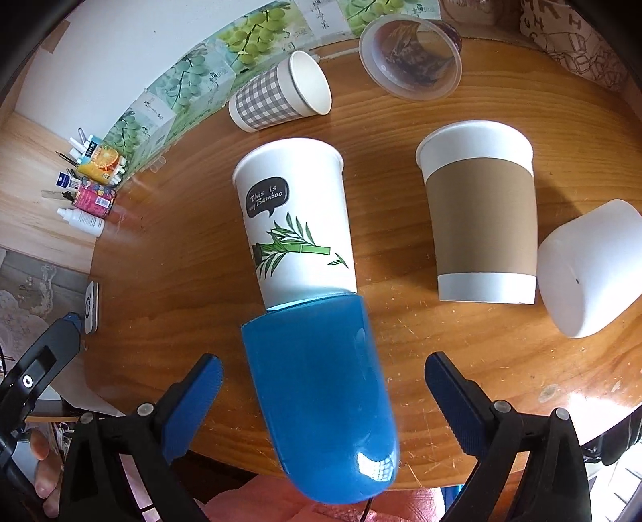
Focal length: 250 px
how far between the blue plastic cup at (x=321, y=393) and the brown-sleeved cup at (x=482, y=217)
~10.3 centimetres.
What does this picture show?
Several paper and plastic cups are on a wooden surface, with black and blue gripper jaws in the foreground and small bottles and tubes off to the left.
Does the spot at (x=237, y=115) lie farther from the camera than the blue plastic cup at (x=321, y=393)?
Yes.
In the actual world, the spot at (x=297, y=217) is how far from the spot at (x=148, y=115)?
~51.5 centimetres.
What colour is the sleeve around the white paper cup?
Brown
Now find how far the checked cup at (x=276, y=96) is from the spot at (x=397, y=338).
~20.9 centimetres.
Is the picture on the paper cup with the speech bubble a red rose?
No, it's green bamboo.
